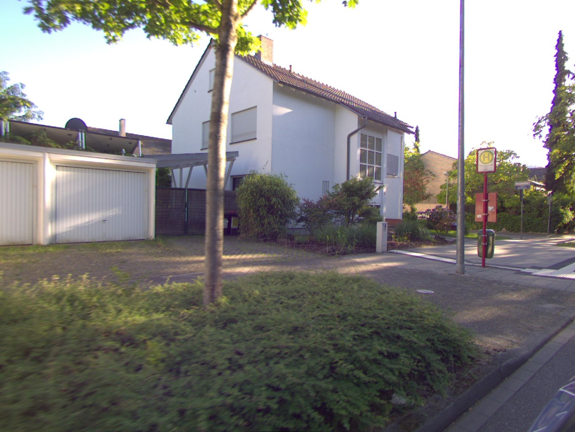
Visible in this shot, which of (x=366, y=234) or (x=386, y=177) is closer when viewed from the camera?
(x=366, y=234)

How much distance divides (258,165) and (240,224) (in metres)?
3.41

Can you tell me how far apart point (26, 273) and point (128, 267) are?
5.52ft

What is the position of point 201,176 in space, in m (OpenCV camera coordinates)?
(-4.62, -2.02, 19.04)

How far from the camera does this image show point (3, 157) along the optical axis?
895 cm

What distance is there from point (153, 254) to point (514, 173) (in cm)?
2818

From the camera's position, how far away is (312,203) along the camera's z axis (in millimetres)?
14062

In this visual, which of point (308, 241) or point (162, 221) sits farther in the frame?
point (162, 221)

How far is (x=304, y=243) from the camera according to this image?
37.8ft

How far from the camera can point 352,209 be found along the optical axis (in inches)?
579

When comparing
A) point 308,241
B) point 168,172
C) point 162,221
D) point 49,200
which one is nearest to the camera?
point 49,200

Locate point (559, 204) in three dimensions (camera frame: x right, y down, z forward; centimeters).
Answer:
(1998, -81, 2639)

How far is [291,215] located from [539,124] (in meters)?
28.4

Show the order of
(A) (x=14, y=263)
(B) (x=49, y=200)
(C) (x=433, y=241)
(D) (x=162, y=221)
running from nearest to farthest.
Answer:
(A) (x=14, y=263) → (B) (x=49, y=200) → (D) (x=162, y=221) → (C) (x=433, y=241)

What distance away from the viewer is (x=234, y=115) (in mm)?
3107

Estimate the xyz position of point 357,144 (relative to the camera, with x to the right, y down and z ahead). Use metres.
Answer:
(3.28, -3.22, 16.74)

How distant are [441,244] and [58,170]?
13295 millimetres

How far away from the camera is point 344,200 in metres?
13.1

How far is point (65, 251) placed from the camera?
8.57m

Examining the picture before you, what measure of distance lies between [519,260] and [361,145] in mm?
8443

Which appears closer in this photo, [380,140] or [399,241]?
[399,241]

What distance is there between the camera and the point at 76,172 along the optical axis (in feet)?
33.2

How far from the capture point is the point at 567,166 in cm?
2970
